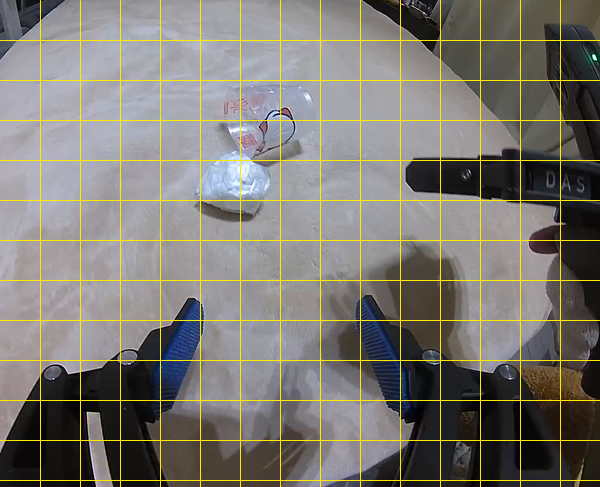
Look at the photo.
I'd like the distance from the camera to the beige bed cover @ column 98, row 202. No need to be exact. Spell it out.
one hundred ninety-three millimetres

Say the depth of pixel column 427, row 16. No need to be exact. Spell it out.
one thousand three hundred forty-nine millimetres

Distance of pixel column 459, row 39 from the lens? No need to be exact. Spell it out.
one thousand two hundred seventy-four millimetres

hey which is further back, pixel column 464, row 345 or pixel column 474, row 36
pixel column 474, row 36

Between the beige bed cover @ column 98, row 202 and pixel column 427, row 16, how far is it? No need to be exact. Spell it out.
two thousand two hundred thirty-seven millimetres

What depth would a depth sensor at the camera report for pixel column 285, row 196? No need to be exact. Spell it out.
two hundred sixty-one millimetres

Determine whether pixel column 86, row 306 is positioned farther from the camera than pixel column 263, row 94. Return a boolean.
false

